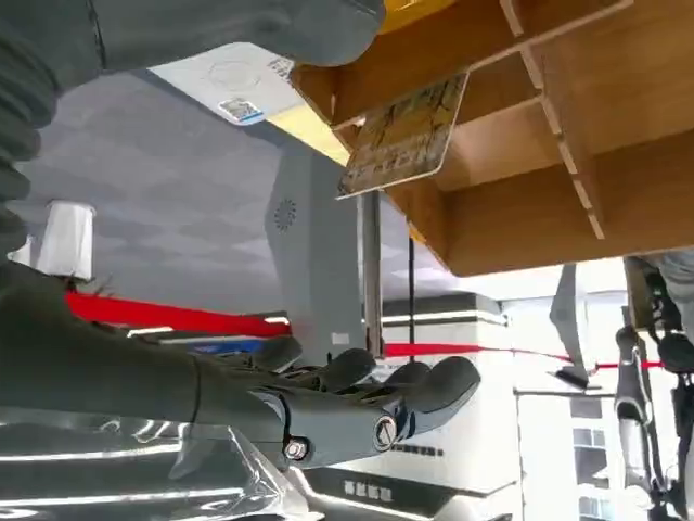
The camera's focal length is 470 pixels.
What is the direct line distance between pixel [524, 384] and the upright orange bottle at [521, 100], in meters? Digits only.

Can't see any upright orange bottle

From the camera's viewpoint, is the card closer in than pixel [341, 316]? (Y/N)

Y

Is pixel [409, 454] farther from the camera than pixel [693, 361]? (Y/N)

Y

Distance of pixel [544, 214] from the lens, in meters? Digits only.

0.29

